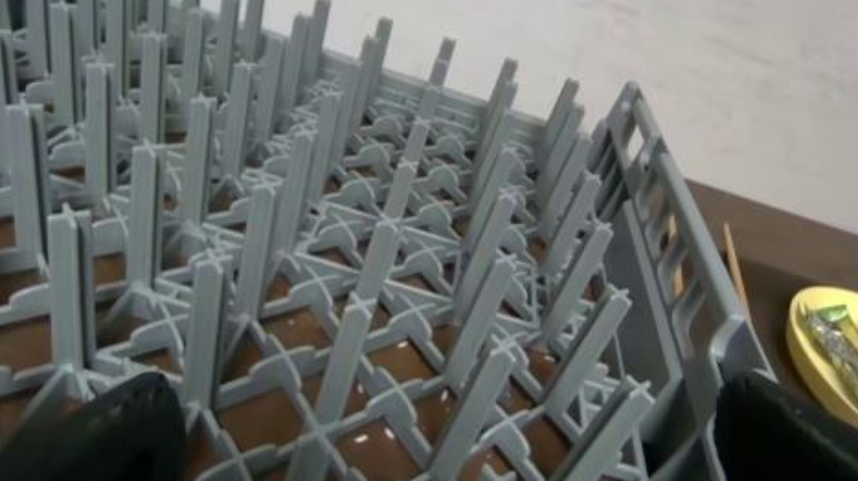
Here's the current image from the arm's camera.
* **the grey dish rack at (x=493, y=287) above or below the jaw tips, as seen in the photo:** above
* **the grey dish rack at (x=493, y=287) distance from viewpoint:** 26 centimetres
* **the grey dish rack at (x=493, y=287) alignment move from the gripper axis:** right 2 centimetres; down 8 centimetres
